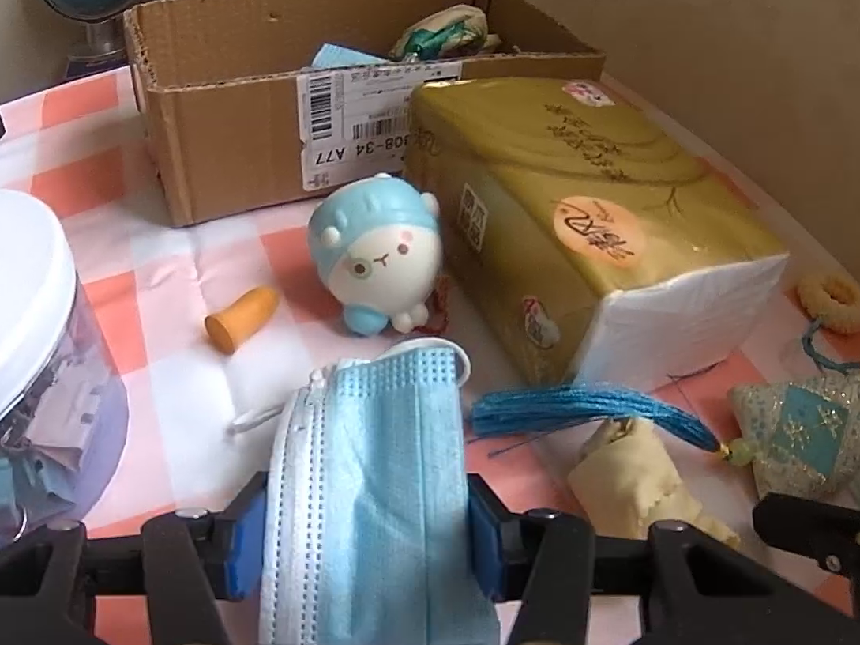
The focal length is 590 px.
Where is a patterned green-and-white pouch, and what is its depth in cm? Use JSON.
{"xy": [443, 30], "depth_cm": 27.7}
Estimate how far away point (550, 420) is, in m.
0.173
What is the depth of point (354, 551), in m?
0.126
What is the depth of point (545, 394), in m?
0.169
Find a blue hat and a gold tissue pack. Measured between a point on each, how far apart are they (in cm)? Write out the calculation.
Blue hat: pixel (373, 203), depth ≈ 19.0 cm
Gold tissue pack: pixel (582, 220), depth ≈ 16.4 cm
Difference in the image plane ≈ 6.2 cm
Depth difference = 19.0 - 16.4 = 2.6 cm
Distance = √(difference in the image plane² + depth difference²) = √(6.2² + 2.6²) = 6.7 cm
